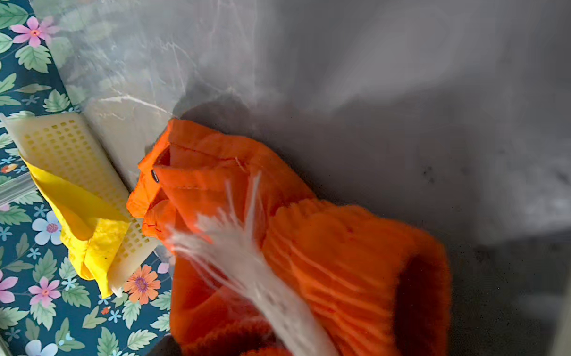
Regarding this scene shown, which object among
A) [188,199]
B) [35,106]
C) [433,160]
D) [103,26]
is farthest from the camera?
[35,106]

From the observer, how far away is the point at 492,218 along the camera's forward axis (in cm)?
7.0

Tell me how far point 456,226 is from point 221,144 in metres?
0.087

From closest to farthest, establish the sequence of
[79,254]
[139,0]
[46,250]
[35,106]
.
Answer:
[139,0]
[79,254]
[35,106]
[46,250]

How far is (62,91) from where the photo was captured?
66.4cm

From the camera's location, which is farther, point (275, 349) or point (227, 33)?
point (227, 33)

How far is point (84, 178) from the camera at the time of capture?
55.7cm

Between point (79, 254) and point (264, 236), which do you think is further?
point (79, 254)

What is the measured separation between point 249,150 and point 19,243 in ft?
3.303

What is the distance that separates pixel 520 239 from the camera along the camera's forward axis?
0.068 metres

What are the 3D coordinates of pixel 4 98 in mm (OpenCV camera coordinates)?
(-521, -139, 590)

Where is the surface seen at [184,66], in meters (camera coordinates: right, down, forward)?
(-0.048, -0.051, 0.153)

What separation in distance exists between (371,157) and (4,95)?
746 mm

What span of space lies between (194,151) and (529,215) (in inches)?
4.56

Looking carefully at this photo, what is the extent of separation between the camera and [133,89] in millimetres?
243

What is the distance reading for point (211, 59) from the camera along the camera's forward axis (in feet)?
0.425

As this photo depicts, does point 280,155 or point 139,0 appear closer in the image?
point 280,155

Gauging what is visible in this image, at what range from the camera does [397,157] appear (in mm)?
82

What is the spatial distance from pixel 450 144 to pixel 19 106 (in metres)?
0.803

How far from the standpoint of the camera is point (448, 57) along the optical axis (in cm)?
6.0

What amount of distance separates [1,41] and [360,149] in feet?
2.111

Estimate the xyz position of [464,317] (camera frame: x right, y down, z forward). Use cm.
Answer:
(5.2, 3.8, 9.2)

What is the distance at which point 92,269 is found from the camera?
0.505 m
